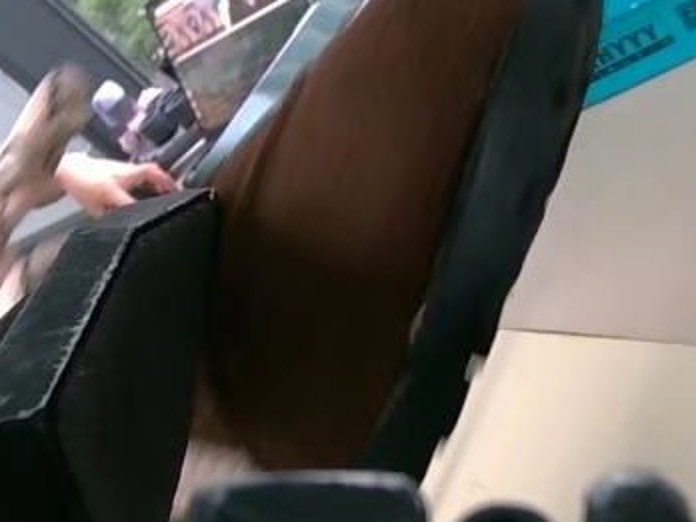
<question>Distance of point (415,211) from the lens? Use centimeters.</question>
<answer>9.3 centimeters</answer>
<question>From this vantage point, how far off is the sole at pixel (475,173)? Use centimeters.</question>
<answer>8.7 centimeters</answer>
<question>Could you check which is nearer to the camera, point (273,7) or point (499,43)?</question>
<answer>point (499,43)</answer>
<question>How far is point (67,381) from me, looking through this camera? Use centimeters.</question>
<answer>6.2 centimeters</answer>
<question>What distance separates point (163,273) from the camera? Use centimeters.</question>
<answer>8.1 centimeters</answer>
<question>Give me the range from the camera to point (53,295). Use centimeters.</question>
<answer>7.0 centimeters</answer>
